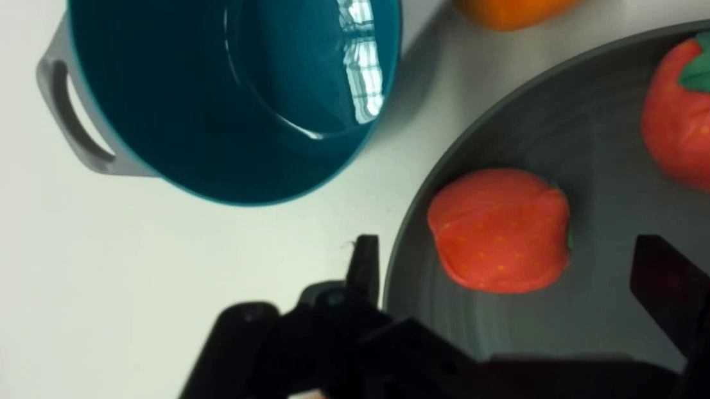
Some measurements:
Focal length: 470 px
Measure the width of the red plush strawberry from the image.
4.9 cm
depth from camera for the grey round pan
21.4 cm
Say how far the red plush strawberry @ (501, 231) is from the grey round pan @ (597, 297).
8.0 cm
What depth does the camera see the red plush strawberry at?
16.6 cm
